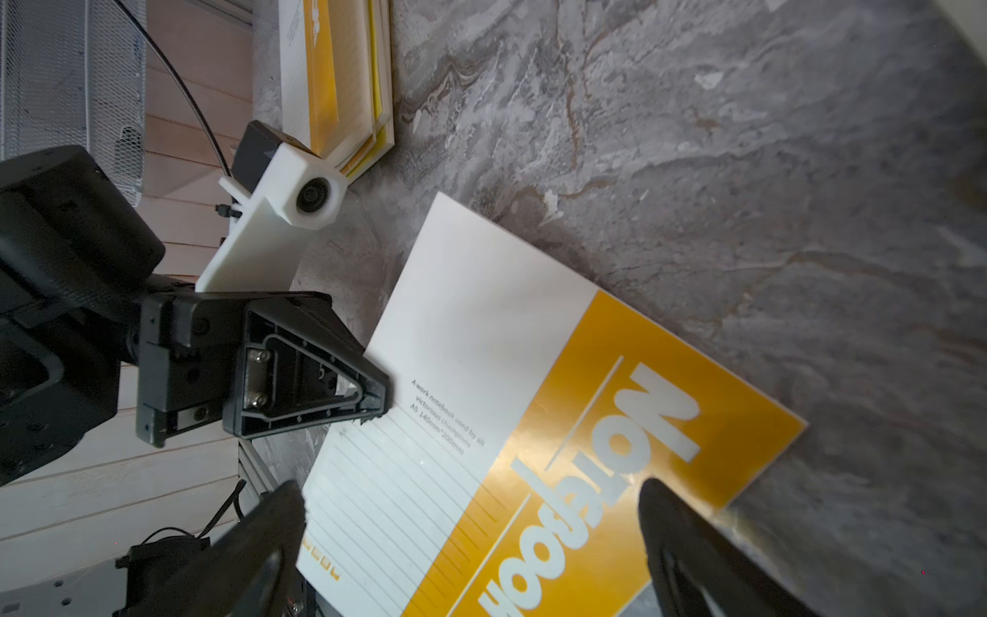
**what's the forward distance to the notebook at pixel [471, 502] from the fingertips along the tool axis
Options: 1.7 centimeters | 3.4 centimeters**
3.4 centimeters

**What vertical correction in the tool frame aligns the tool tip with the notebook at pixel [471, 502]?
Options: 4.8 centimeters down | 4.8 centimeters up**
4.8 centimeters down

